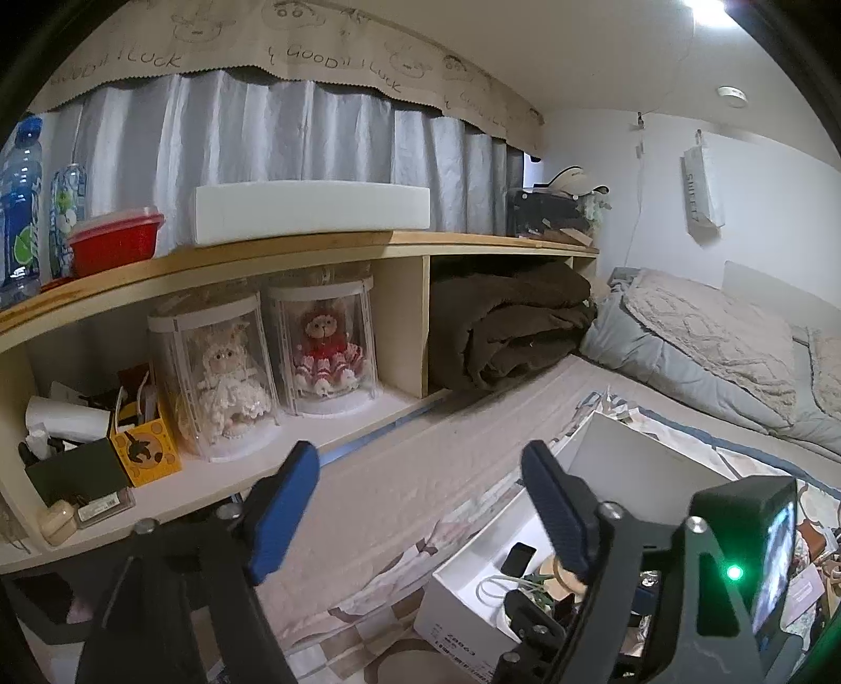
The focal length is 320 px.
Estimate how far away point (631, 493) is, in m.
0.329
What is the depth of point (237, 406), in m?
0.397
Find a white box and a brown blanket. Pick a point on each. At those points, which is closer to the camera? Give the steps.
White box: pixel (229, 212), depth ≈ 21.6 cm
Brown blanket: pixel (494, 329), depth ≈ 51.8 cm
Comparison: 21.6 < 51.8
Closer: white box
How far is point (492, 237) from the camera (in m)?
0.574
